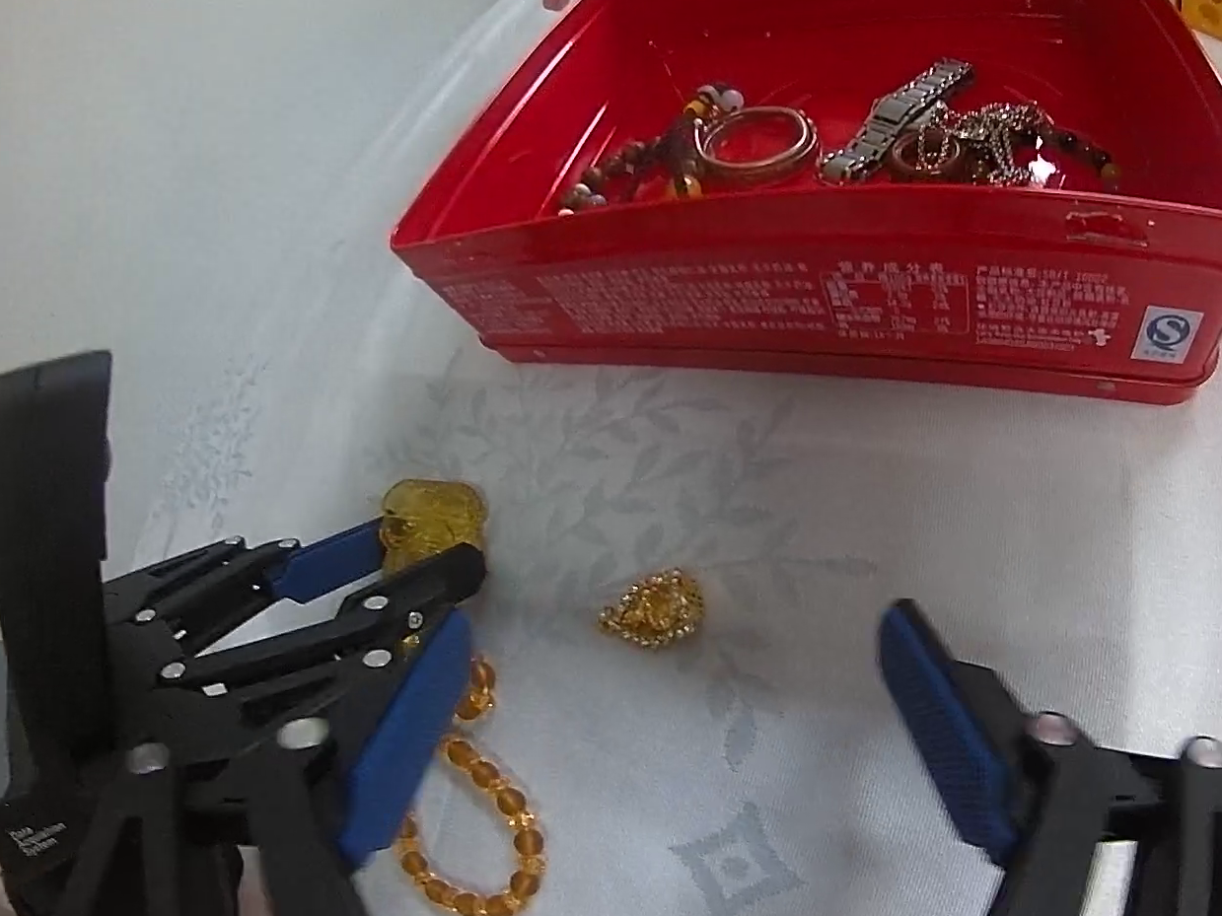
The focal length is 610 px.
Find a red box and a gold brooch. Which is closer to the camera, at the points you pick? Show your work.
Red box: at (1061, 286), depth ≈ 10.4 cm
Gold brooch: at (656, 610), depth ≈ 15.3 cm
Depths: 10.4 < 15.3
Closer to the camera: red box
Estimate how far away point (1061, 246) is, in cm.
9.5
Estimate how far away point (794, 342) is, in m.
0.157
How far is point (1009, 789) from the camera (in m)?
0.061
